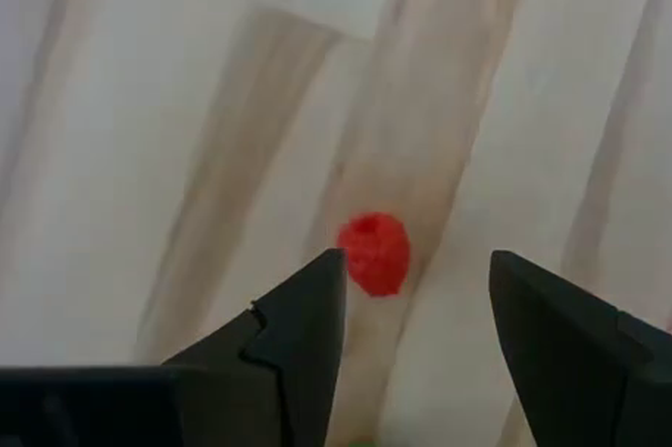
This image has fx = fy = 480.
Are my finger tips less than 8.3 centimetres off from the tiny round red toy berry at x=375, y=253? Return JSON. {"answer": true}
